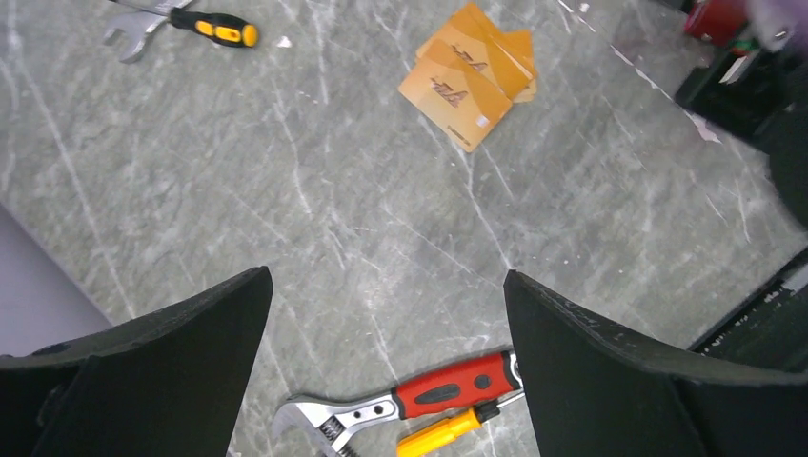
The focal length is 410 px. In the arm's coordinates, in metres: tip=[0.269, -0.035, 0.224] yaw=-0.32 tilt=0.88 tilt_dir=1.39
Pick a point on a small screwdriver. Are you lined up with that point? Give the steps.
Small screwdriver: at (226, 29)
Spot straight below the gripper: (439, 246)
Offset right in the image: about -0.186 m
Offset up in the image: about 0.190 m
Image right, in the arm's axes = (cos(yaw), sin(yaw)) = (cos(-0.32), sin(-0.32)) = (0.949, -0.315)
Image up, in the arm's axes = (-sin(yaw), cos(yaw)) = (0.315, 0.949)
Move = offset right * image right + offset up * image up = -0.186 * (0.949, -0.315) + 0.190 * (0.315, 0.949) = (-0.117, 0.239) m
Target = tip + move = (0.269, -0.035) + (-0.117, 0.239) = (0.152, 0.204) m
Distance to move = sqrt((-0.117)^2 + 0.239^2) = 0.266 m
Lined up (within 0.02 m)? 0.266 >= 0.02, so no
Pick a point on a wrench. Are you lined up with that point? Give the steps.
Wrench: at (135, 24)
Spot straight below the gripper: (439, 246)
Offset right in the image: about -0.291 m
Offset up in the image: about 0.209 m
Image right, in the arm's axes = (cos(yaw), sin(yaw)) = (cos(-0.32), sin(-0.32)) = (0.949, -0.315)
Image up, in the arm's axes = (-sin(yaw), cos(yaw)) = (0.315, 0.949)
Move = offset right * image right + offset up * image up = -0.291 * (0.949, -0.315) + 0.209 * (0.315, 0.949) = (-0.210, 0.290) m
Target = tip + move = (0.269, -0.035) + (-0.210, 0.290) = (0.059, 0.255) m
Distance to move = sqrt((-0.210)^2 + 0.290^2) = 0.358 m
Lined up (within 0.02 m)? 0.358 >= 0.02, so no
